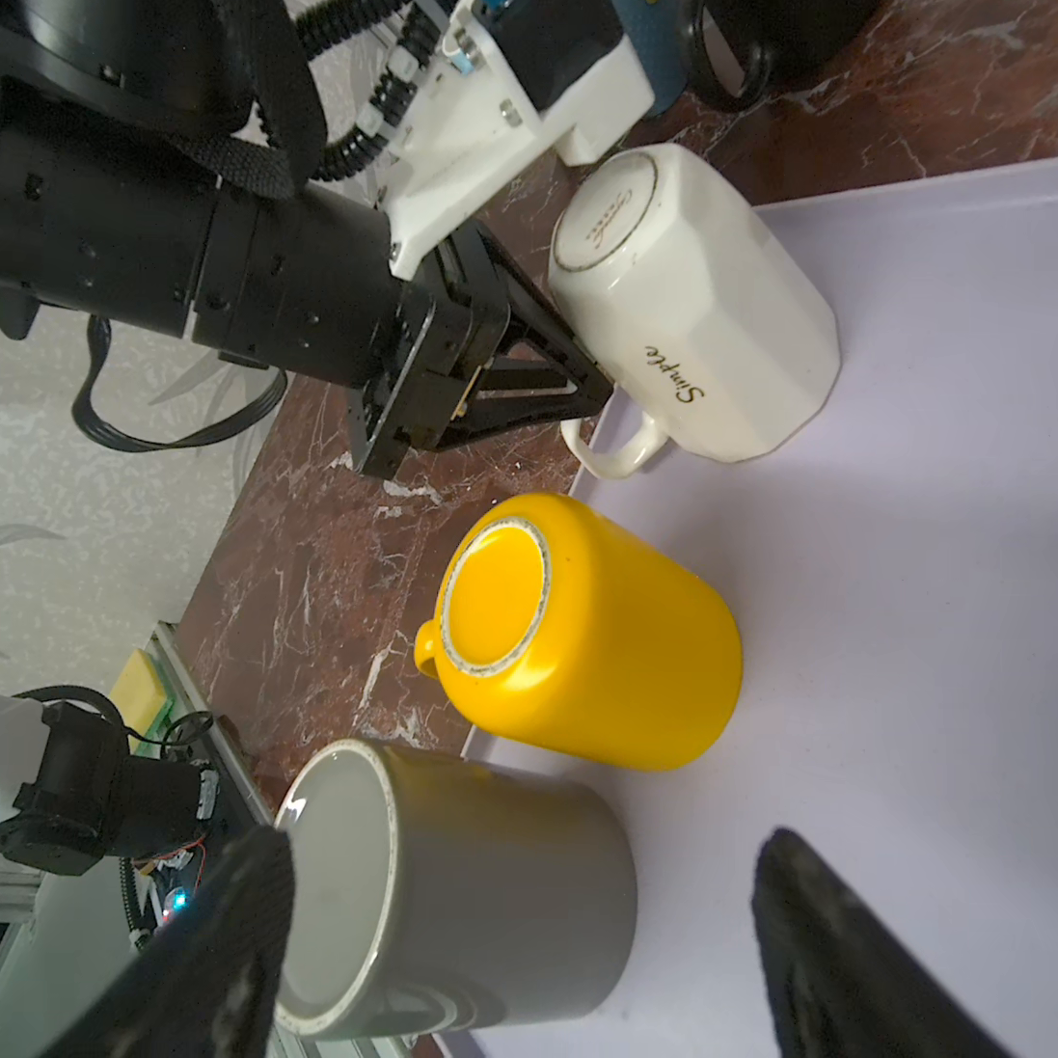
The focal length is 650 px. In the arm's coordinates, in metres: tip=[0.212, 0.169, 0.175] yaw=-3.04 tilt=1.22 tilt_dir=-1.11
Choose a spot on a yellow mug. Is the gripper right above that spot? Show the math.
Yellow mug: at (579, 645)
Where the gripper would land: (888, 909)
Error right in the picture ≈ -0.039 m
Error up in the picture ≈ 0.062 m
Picture right, in the arm's axes = (cos(yaw), sin(yaw)) = (cos(-3.04), sin(-3.04)) = (-0.995, -0.101)
Picture up, in the arm's axes = (-sin(yaw), cos(yaw)) = (0.101, -0.995)
Move = error right · picture right + error up · picture up = -0.039 · (-0.995, -0.101) + 0.062 · (0.101, -0.995) = (0.045, -0.058) m
New position = tip + move = (0.212, 0.169) + (0.045, -0.058) = (0.257, 0.111) m
Length of the move = √(0.045² + (-0.058)²) = 0.073 m
Lined up (within 0.02 m)? 0.073 ≥ 0.02, so no
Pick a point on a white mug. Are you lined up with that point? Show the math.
White mug: at (688, 300)
Where the gripper would land: (888, 909)
Error right in the picture ≈ 0.016 m (measured parallel to the ground, though from here the point appears left of the landing spot)
Error up in the picture ≈ 0.164 m
Picture right, in the arm's axes = (cos(yaw), sin(yaw)) = (cos(-3.04), sin(-3.04)) = (-0.995, -0.101)
Picture up, in the arm's axes = (-sin(yaw), cos(yaw)) = (0.101, -0.995)
Move = error right · picture right + error up · picture up = 0.016 · (-0.995, -0.101) + 0.164 · (0.101, -0.995) = (0.001, -0.165) m
New position = tip + move = (0.212, 0.169) + (0.001, -0.165) = (0.213, 0.004) m
Length of the move = √(0.001² + (-0.165)²) = 0.165 m
Lined up (within 0.02 m)? 0.165 ≥ 0.02, so no
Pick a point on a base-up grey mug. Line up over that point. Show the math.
Base-up grey mug: at (463, 871)
Where the gripper would land: (888, 909)
Error right in the picture ≈ -0.090 m
Error up in the picture ≈ 0.010 m
Picture right, in the arm's axes = (cos(yaw), sin(yaw)) = (cos(-3.04), sin(-3.04)) = (-0.995, -0.101)
Picture up, in the arm's axes = (-sin(yaw), cos(yaw)) = (0.101, -0.995)
Move = error right · picture right + error up · picture up = -0.090 · (-0.995, -0.101) + 0.010 · (0.101, -0.995) = (0.091, -0.001) m
New position = tip + move = (0.212, 0.169) + (0.091, -0.001) = (0.303, 0.168) m
Length of the move = √(0.091² + (-0.001)²) = 0.091 m
Lined up already (within 0.02 m)? 0.091 ≥ 0.02, so no
